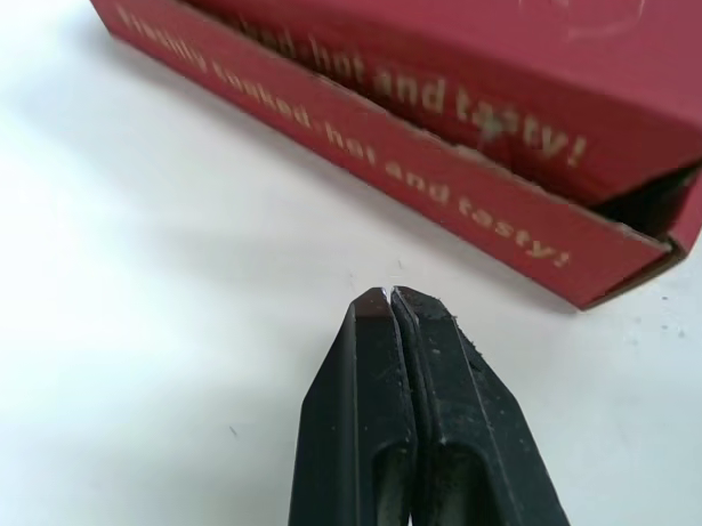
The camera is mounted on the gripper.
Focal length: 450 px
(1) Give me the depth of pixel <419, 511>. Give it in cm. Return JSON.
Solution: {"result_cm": 6.2}
